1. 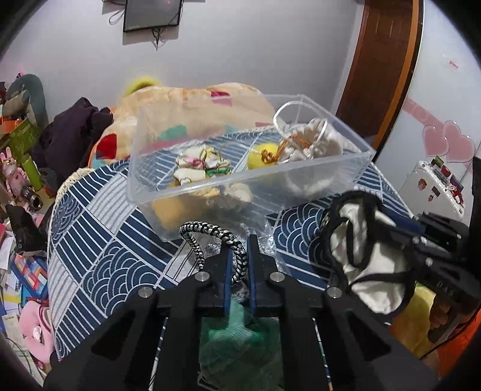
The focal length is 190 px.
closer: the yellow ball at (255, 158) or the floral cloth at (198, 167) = floral cloth
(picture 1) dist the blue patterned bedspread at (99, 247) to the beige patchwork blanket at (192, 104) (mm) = 212
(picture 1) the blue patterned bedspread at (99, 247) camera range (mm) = 149
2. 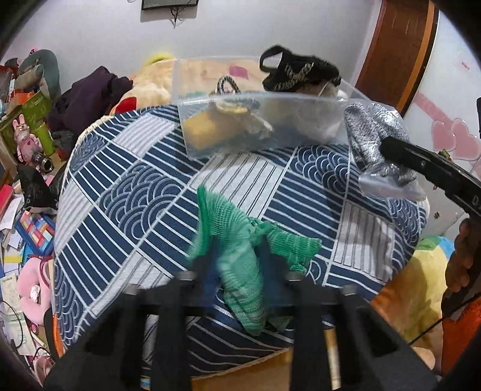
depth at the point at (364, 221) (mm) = 163
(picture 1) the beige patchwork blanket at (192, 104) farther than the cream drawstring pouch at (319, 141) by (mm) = 62
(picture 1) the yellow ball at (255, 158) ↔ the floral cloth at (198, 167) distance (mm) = 65
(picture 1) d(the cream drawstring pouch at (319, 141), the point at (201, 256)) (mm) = 154
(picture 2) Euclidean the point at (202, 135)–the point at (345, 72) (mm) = 2333
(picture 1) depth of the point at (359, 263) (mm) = 127
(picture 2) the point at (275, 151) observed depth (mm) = 210
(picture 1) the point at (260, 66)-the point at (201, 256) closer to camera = point at (201, 256)
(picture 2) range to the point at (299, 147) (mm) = 220
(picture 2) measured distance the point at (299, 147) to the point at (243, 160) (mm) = 79
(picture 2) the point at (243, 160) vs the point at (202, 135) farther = point at (243, 160)
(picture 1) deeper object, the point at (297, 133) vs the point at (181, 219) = point at (297, 133)
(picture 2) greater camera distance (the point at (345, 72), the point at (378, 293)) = point at (345, 72)
